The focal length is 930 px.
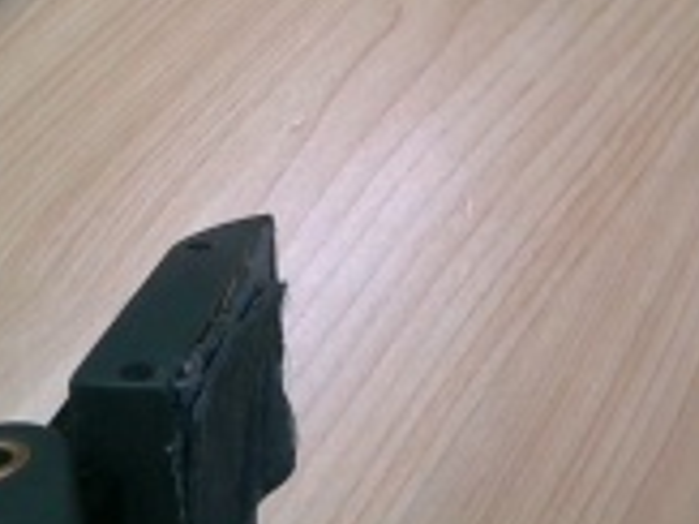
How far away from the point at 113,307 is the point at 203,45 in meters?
0.079

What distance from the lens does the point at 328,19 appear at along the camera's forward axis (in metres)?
0.261

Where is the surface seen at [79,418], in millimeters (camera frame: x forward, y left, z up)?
(76, 21, -12)

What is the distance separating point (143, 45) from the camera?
0.816ft

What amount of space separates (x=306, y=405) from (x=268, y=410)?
0.111 metres

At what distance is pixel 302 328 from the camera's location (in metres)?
0.214

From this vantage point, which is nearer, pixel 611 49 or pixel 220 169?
pixel 220 169

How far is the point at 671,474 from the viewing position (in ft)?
0.678

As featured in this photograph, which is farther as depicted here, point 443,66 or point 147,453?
point 443,66

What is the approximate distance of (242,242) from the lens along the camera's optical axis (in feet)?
0.330

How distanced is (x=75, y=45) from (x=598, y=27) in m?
0.147

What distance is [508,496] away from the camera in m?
0.200

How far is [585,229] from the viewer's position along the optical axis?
0.777 ft

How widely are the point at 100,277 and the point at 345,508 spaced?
0.076m

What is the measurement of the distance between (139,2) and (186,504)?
0.671ft

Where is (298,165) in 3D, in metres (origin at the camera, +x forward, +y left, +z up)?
(0.236, 0.012, 0.024)

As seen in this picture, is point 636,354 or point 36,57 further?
point 36,57

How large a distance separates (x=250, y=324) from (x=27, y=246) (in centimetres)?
14.2

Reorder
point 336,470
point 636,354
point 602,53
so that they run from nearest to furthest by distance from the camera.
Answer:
point 336,470 < point 636,354 < point 602,53

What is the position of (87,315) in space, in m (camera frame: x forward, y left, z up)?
(0.210, 0.057, -0.012)

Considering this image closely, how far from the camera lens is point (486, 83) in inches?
10.11

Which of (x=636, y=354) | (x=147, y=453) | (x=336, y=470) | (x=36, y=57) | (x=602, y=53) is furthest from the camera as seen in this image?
(x=602, y=53)

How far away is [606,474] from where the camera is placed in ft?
0.674
